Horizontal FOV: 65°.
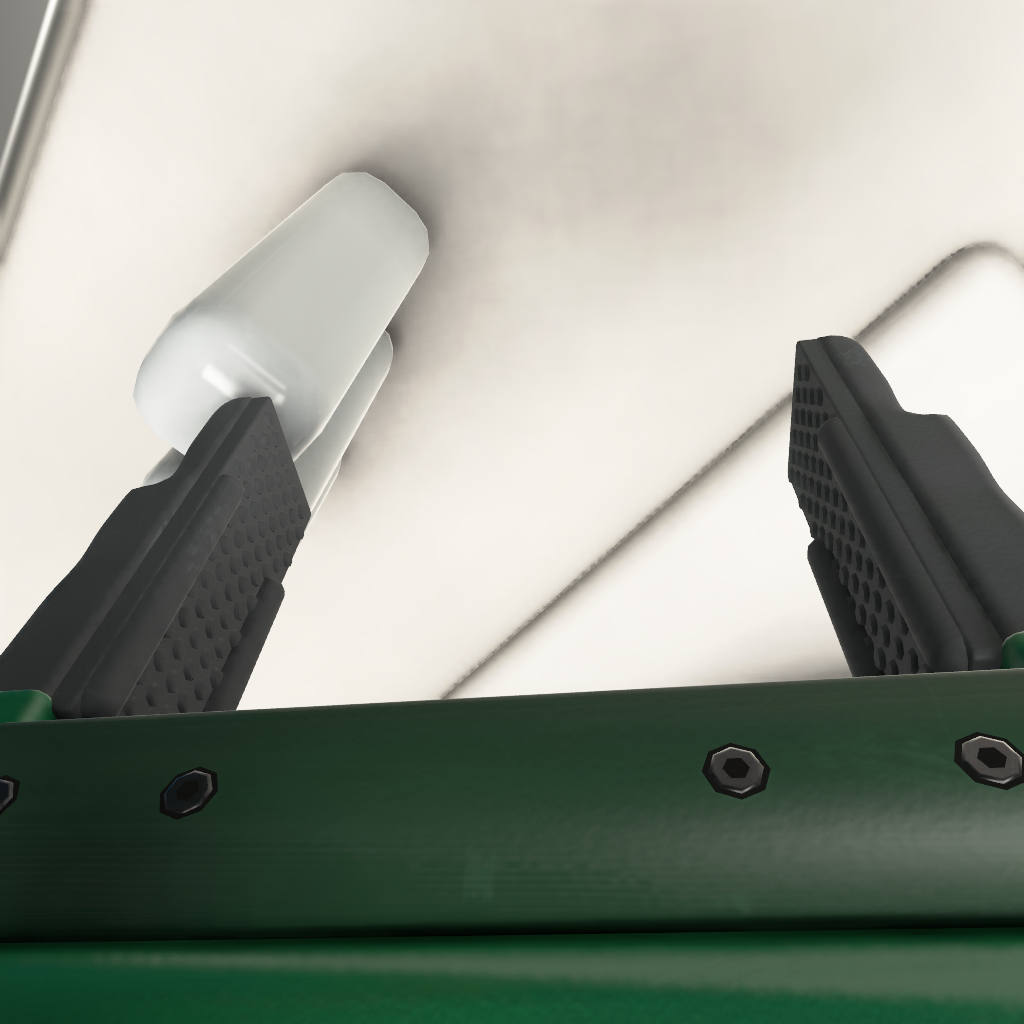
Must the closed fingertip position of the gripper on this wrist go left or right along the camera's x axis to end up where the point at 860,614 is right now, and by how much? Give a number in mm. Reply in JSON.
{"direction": "right", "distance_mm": 45}

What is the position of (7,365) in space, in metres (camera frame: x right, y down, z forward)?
(-0.188, -0.055, 0.300)

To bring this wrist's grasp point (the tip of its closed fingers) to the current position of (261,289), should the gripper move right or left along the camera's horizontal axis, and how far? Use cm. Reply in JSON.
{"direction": "left", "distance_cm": 5.4}

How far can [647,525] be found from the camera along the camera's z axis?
300mm

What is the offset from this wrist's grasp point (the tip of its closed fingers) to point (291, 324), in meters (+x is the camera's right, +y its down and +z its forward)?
(-0.048, -0.023, 0.009)

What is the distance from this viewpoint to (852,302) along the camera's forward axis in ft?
0.808

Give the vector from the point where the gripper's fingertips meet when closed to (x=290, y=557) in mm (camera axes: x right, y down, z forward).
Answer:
(-46, 23, -1)

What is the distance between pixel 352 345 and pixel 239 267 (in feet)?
0.091

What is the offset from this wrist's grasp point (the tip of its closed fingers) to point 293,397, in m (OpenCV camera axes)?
(-0.046, -0.007, 0.003)

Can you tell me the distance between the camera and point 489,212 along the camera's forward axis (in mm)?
244

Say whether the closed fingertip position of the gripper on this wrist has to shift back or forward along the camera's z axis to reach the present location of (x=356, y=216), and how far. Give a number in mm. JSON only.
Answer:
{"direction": "forward", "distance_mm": 56}

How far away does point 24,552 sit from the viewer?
0.358 metres

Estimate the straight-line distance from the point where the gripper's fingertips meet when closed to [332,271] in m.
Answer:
0.068

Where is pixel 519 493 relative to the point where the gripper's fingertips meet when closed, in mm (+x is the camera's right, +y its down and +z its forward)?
(-1, 8, 152)

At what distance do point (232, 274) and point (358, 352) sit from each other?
3.1 cm

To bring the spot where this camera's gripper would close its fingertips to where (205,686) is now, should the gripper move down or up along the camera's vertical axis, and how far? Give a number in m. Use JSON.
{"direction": "down", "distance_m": 0.040}

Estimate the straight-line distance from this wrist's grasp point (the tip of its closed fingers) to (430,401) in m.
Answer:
0.139

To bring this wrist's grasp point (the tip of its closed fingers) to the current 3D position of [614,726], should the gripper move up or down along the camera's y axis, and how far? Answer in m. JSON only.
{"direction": "down", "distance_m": 0.032}

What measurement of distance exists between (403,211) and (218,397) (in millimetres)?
104

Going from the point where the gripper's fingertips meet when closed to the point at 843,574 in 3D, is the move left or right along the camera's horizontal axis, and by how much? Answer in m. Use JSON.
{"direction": "right", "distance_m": 0.045}
